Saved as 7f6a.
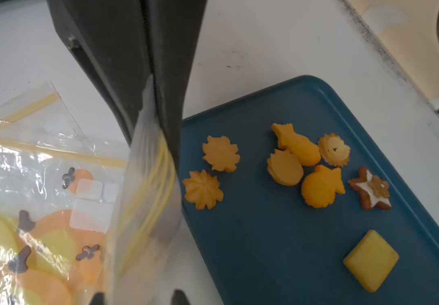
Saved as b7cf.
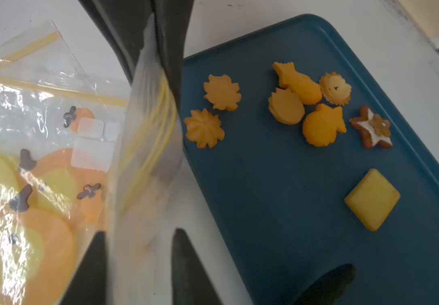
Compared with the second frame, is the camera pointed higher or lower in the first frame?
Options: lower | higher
higher
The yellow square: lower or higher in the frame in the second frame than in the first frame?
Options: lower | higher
higher
